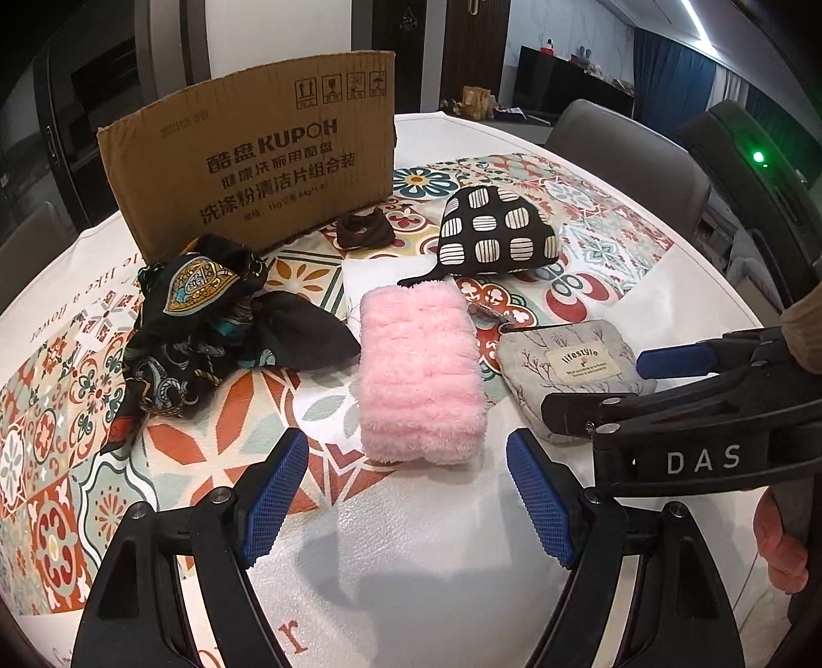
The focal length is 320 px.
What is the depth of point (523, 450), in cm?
9.8
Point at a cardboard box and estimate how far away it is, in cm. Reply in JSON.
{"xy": [255, 156], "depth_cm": 17.0}
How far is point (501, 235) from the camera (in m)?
0.201
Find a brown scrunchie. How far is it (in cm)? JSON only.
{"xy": [372, 230], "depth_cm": 22.8}
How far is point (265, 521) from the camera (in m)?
0.073
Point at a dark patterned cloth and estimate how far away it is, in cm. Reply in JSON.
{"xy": [492, 230], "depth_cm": 20.4}
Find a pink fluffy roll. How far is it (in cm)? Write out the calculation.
Location: (421, 397)
Opposite edges: (358, 381), (479, 368)
Span in the image = sqrt((479 - 358)^2 + (381 - 368)^2) = 122 px
Actual span ≈ 5.0 cm
Distance = focal length * actual span / span in the image = 320 * 5.0 / 122 = 13.1 cm
